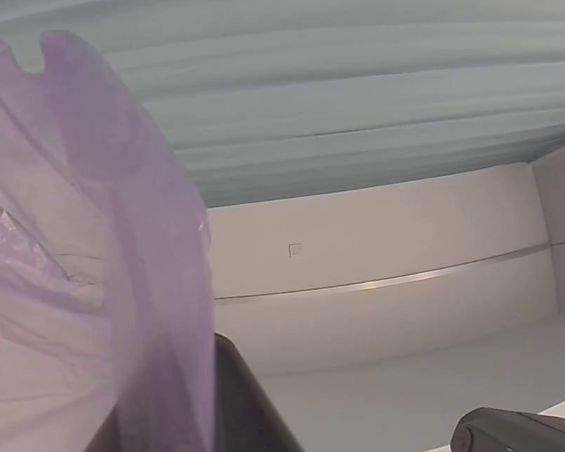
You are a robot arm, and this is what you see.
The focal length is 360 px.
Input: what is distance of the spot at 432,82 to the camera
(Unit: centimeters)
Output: approx. 97.1 cm
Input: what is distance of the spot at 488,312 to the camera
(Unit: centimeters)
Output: approx. 242.9 cm
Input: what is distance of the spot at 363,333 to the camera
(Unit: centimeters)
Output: approx. 236.8 cm
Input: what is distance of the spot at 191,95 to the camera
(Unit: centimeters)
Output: approx. 83.6 cm
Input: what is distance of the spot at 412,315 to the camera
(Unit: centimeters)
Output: approx. 238.8 cm
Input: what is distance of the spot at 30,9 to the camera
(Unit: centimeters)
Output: approx. 39.5 cm
